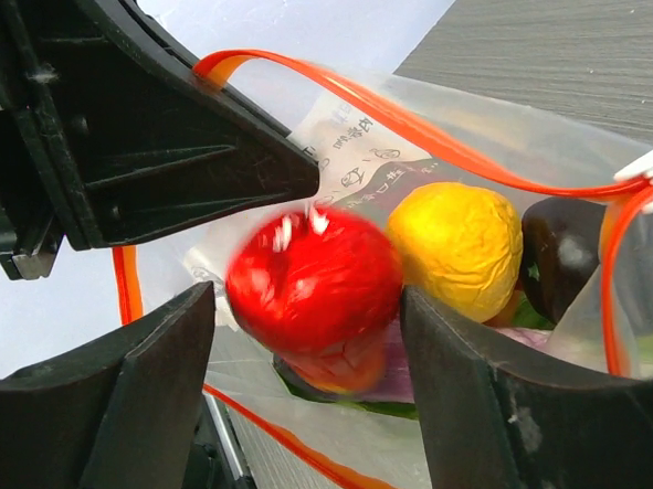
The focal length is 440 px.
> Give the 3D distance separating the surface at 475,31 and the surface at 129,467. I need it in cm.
approximately 60.4 cm
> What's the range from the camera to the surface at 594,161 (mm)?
approximately 339 mm
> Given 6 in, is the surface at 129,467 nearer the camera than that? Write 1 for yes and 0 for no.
1
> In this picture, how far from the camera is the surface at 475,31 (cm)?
approximately 54.8 cm
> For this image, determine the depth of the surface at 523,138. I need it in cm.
approximately 39.8 cm
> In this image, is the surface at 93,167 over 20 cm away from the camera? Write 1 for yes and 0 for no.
0
